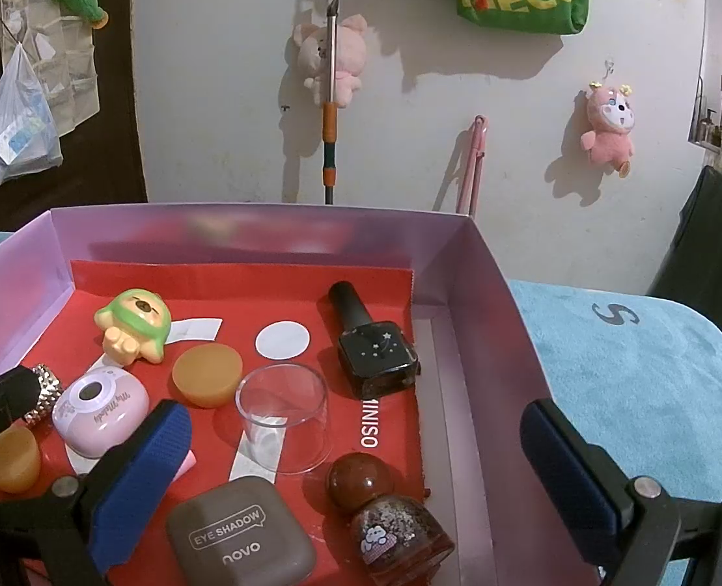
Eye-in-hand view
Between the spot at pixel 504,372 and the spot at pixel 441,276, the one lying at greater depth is the spot at pixel 441,276.
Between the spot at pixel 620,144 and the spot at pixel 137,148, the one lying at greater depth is the spot at pixel 137,148.
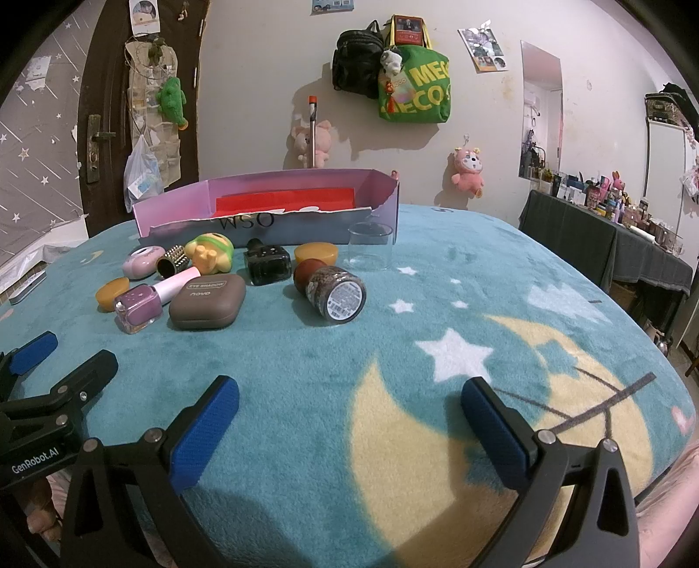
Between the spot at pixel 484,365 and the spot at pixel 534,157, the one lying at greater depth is the spot at pixel 534,157.
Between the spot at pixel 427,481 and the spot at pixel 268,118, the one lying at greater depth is the spot at pixel 268,118.
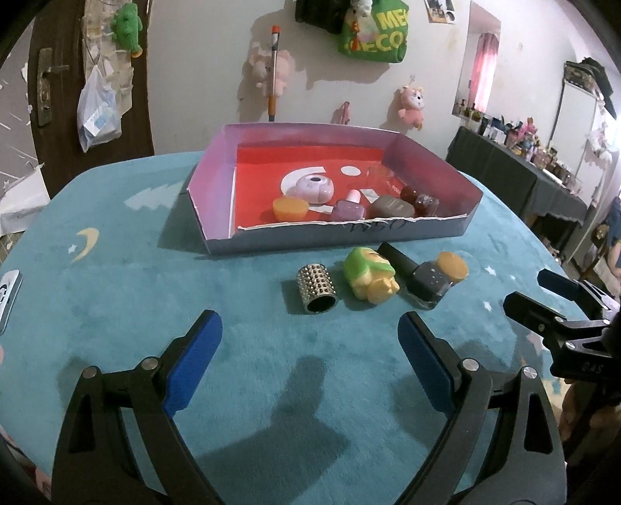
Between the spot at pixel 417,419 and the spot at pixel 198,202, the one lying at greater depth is the spot at pixel 198,202.
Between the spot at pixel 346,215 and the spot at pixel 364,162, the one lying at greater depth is the spot at pixel 364,162.
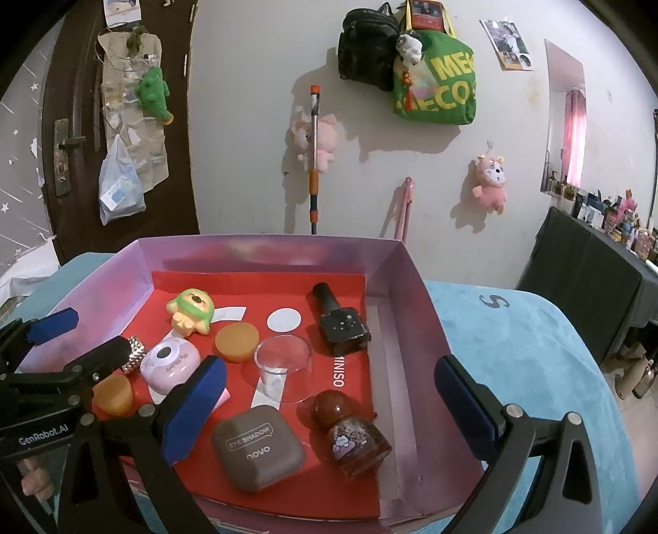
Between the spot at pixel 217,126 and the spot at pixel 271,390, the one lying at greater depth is the spot at pixel 217,126.
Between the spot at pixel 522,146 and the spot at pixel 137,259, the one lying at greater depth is the spot at pixel 522,146.
